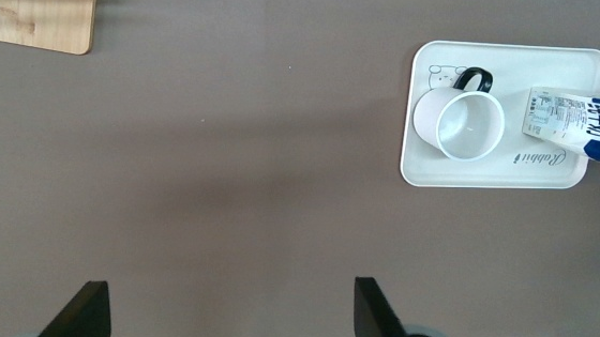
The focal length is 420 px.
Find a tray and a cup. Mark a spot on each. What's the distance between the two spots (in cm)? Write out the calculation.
Tray: pixel (525, 162), depth ≈ 64.9 cm
Cup: pixel (458, 121), depth ≈ 62.5 cm
Offset in the image plane ≈ 13.5 cm
Depth offset = 64.9 - 62.5 = 2.4 cm
Distance = √(offset in the image plane² + depth offset²) = √(13.5² + 2.4²) = 13.7 cm
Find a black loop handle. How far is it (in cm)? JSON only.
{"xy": [486, 78], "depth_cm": 55.2}
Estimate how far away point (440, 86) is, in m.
0.610
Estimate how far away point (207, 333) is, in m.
0.666
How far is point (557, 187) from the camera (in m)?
0.664
